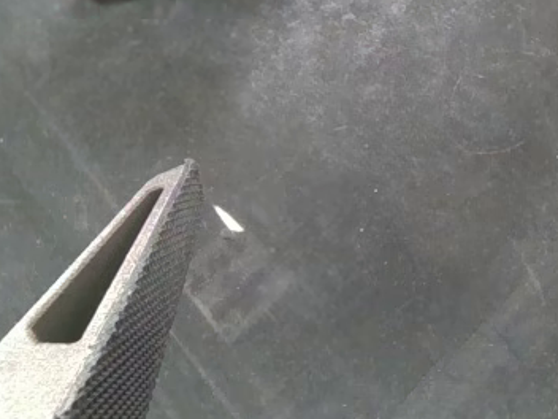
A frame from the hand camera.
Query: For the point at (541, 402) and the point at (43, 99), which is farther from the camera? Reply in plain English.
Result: The point at (43, 99).
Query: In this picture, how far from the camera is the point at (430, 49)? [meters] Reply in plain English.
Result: Approximately 0.275 m.
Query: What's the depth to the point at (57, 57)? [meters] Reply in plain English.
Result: Looks like 0.357 m.
